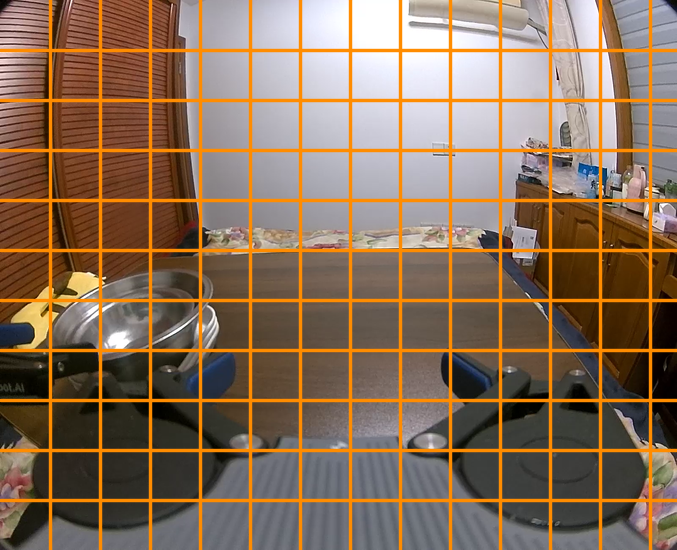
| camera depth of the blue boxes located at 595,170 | 134.3 cm. |
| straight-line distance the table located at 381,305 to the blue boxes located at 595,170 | 191.0 cm. |
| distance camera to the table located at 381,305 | 38.1 cm. |
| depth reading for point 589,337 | 117.2 cm. |
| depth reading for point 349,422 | 21.6 cm. |
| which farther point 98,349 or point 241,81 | Point 241,81. |
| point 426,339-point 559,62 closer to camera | Point 426,339. |
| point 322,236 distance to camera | 157.2 cm. |
